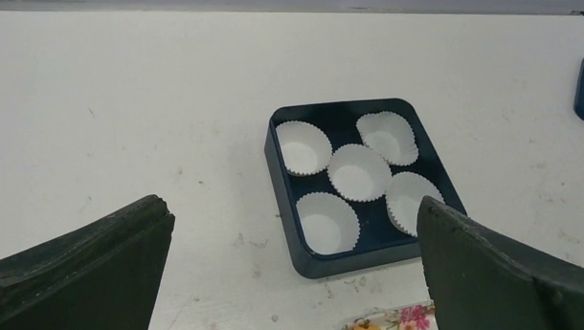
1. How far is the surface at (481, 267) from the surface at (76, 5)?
Roughly 67.7 centimeters.
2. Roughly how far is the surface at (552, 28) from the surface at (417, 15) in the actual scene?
Roughly 28.2 centimeters.
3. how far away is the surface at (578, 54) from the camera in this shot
Roughly 73.3 centimeters.
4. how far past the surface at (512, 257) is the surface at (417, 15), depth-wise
Roughly 63.1 centimeters.
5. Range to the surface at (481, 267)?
Roughly 9.3 centimeters.
